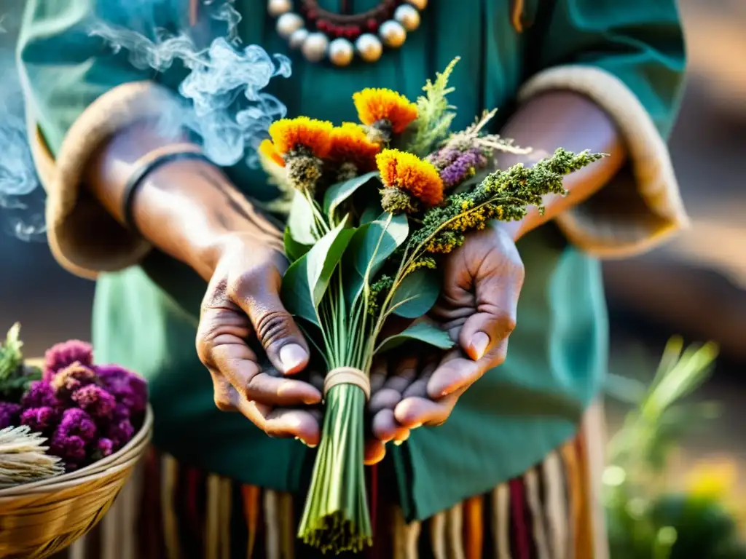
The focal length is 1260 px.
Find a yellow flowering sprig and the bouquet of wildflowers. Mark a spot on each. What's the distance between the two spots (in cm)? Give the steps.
Yellow flowering sprig: at (497, 200), depth ≈ 92.8 cm
Bouquet of wildflowers: at (382, 254), depth ≈ 95.2 cm
Difference in the image plane ≈ 9.3 cm
Depth difference = 95.2 - 92.8 = 2.4 cm
Total distance = sqrt(difference in the image plane^2 + depth difference^2) = sqrt(9.3^2 + 2.4^2) = 9.6 cm
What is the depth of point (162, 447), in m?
1.123
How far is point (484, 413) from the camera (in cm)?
111.6
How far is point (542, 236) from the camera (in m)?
1.141
